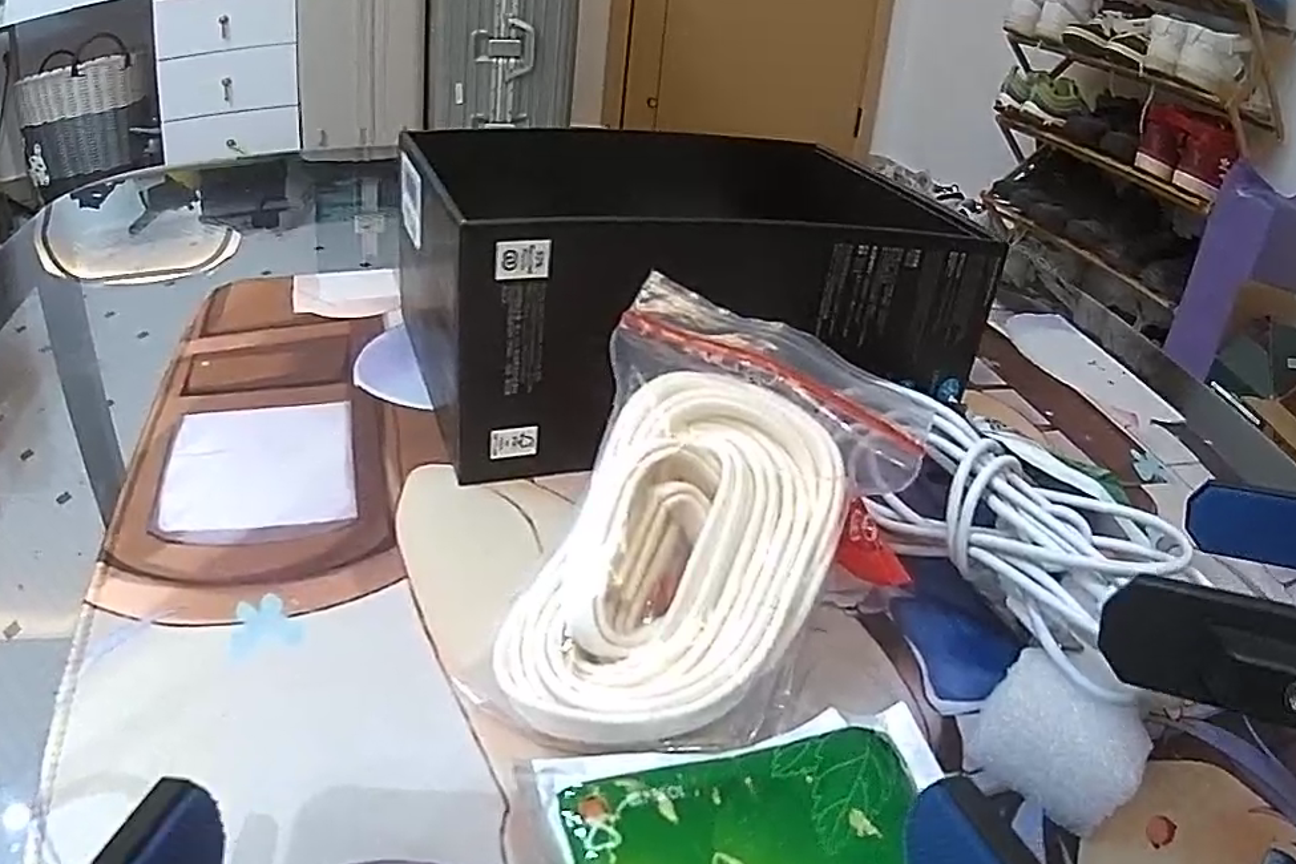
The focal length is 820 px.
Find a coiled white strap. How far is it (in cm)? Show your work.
Pixel: (686, 577)
Endpoints: (575, 518), (793, 639)
Apparent span = √((793 - 575)² + (639 - 518)²) = 249 px
Physical span ≈ 4.8 cm
Distance = focal length · physical span / apparent span = 820 · 4.8 / 249 = 15.8 cm
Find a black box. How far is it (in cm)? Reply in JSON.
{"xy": [531, 235], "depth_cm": 18.1}
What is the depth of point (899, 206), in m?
0.266
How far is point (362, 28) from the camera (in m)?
1.543
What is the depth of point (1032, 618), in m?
0.159
